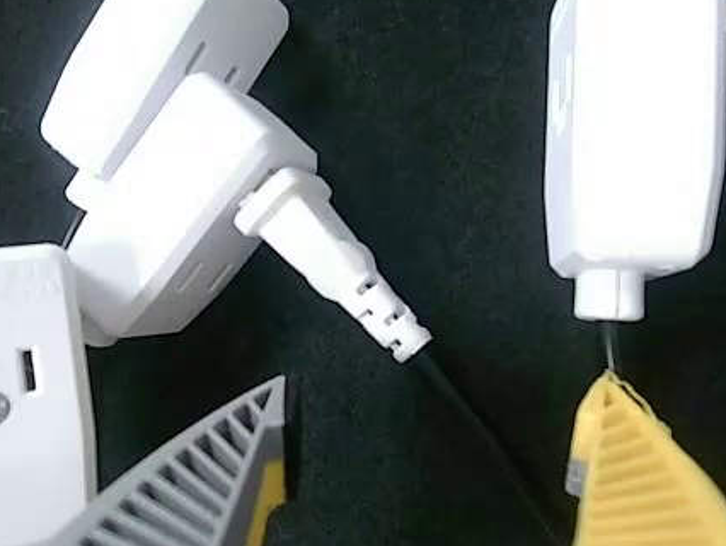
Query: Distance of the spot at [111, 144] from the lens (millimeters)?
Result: From the viewpoint of this photo, the spot at [111, 144] is 139 millimeters away.
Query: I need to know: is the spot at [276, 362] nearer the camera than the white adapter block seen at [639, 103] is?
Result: no
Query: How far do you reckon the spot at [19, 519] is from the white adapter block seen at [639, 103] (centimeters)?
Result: The actual distance between the spot at [19, 519] and the white adapter block seen at [639, 103] is close to 11.1 centimeters.
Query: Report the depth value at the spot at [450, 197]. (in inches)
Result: The z-distance from the camera to the spot at [450, 197] is 5.8 inches.
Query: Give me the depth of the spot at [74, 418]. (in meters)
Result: The spot at [74, 418] is at a depth of 0.123 meters.
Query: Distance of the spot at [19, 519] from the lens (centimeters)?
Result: Measured from the camera, the spot at [19, 519] is 11.9 centimeters away.
